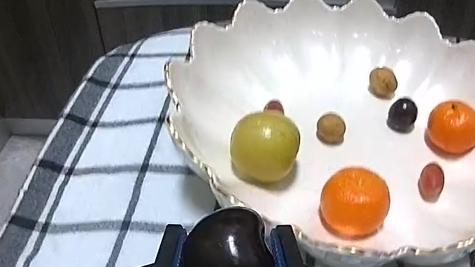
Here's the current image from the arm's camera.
Operator: Verify: width of the yellow-green fruit located at (265, 139) > 6 centimeters?
[A] Yes
[B] No
Robot: [B]
Operator: Depth reading at the dark cherry located at (227, 256)?
[A] 11 centimeters
[B] 23 centimeters
[C] 49 centimeters
Robot: [A]
Operator: How much distance separates the camera from the white scalloped bowl located at (311, 54)?
[A] 9 centimeters
[B] 19 centimeters
[C] 5 centimeters
[D] 36 centimeters
Robot: [D]
